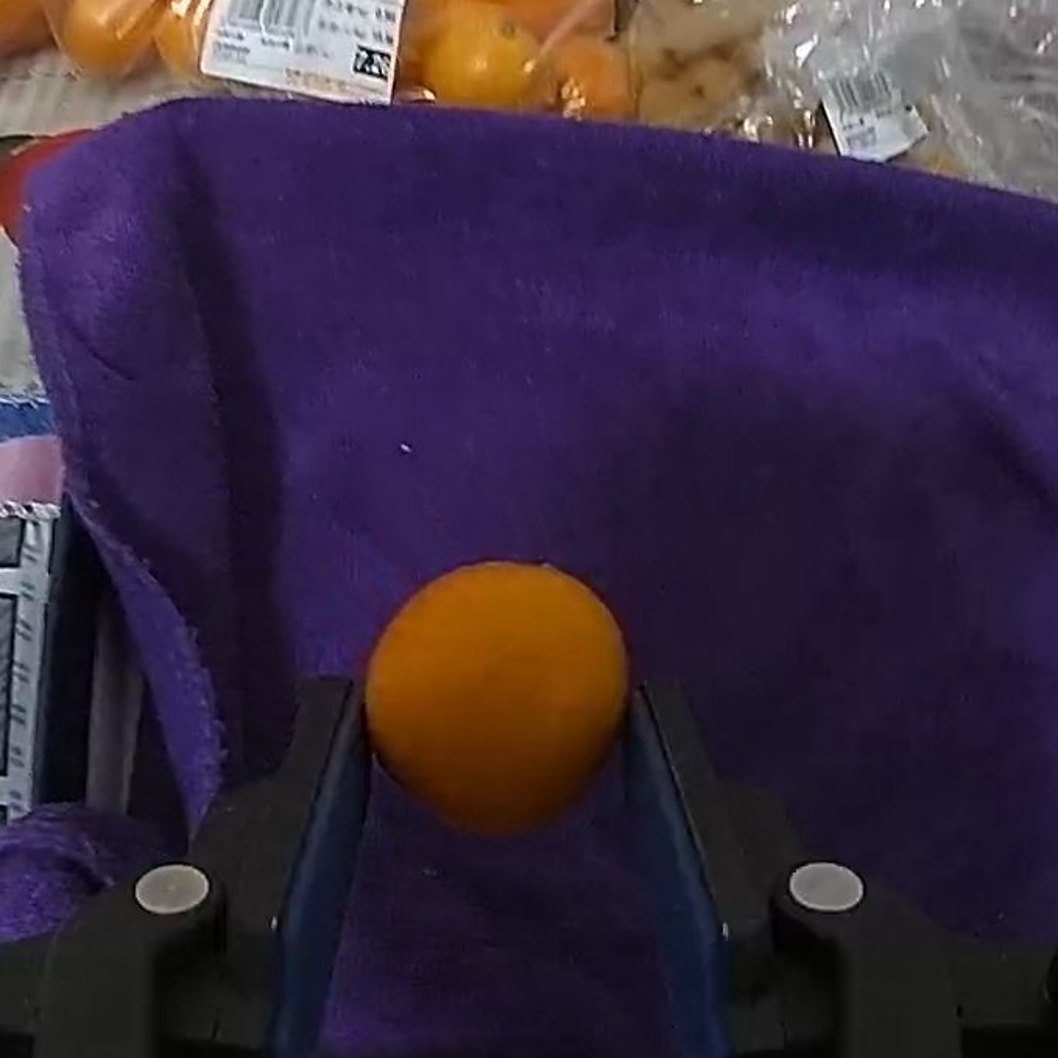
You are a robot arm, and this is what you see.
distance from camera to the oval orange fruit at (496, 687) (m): 0.109
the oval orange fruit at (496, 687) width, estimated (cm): 3.1
